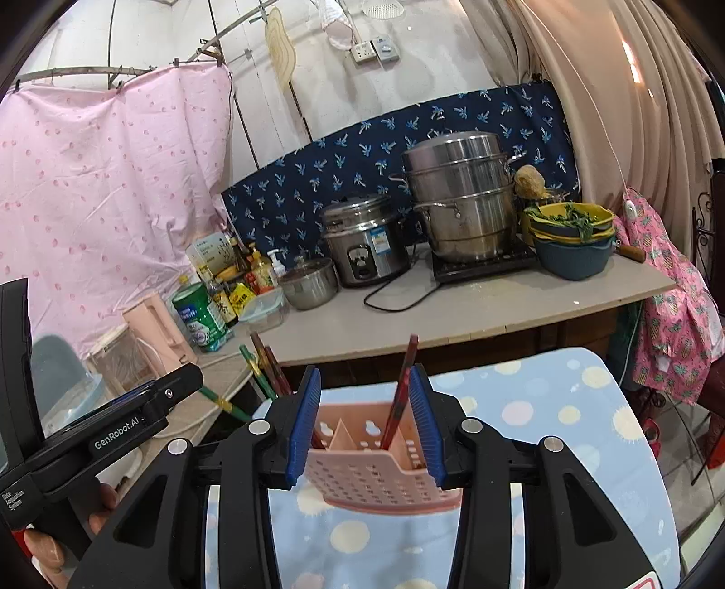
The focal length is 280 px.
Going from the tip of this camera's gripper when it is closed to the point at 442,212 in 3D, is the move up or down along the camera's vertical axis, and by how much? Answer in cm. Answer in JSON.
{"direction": "up", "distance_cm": 25.7}

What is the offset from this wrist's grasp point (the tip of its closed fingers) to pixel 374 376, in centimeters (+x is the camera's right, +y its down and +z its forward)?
(2.0, 12.7, 49.7)

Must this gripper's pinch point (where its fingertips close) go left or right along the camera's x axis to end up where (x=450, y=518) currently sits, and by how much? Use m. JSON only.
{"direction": "right", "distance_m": 0.098}

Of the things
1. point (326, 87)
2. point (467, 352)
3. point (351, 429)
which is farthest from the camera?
point (326, 87)

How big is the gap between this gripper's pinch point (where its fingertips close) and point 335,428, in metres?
0.21

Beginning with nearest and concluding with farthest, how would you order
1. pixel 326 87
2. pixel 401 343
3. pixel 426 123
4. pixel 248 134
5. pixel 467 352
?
pixel 401 343 < pixel 467 352 < pixel 426 123 < pixel 326 87 < pixel 248 134

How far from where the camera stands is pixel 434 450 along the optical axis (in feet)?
0.24

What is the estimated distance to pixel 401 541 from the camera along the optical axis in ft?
0.77

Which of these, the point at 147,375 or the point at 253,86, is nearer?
the point at 147,375

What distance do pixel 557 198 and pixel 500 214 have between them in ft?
0.86

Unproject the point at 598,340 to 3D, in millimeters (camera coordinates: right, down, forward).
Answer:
(647, 98, 570)

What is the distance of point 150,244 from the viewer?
0.74m

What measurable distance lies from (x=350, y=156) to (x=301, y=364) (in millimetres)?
753

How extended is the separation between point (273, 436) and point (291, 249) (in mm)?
1206

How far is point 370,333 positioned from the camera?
62.2 cm

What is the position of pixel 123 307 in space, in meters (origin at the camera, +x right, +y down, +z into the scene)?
(-0.731, 0.010, 0.619)

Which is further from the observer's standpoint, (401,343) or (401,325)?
(401,325)

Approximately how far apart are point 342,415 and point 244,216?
112.0 cm

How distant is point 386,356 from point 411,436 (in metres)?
0.32

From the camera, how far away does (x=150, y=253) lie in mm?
739

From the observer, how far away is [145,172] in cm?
71.7

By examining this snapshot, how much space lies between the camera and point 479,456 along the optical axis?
0.06 metres

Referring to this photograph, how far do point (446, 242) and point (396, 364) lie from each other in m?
0.33

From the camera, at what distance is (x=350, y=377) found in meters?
0.63

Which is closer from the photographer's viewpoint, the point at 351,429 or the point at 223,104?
the point at 351,429

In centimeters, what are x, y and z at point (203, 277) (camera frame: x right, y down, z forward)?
(-56.8, -9.5, 87.4)

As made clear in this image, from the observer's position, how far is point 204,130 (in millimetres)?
879
